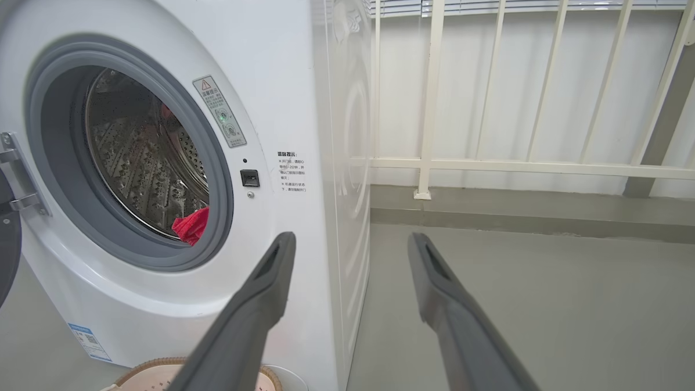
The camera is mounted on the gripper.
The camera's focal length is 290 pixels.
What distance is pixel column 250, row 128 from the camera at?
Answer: approx. 31.1cm
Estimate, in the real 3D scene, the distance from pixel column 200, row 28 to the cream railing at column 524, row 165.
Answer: approx. 109.4cm
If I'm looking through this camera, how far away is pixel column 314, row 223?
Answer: approx. 32.9cm
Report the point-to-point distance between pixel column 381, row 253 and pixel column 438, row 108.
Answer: approx. 58.0cm
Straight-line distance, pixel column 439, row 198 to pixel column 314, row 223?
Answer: approx. 90.1cm
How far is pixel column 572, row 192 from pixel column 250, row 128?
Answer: approx. 132.3cm
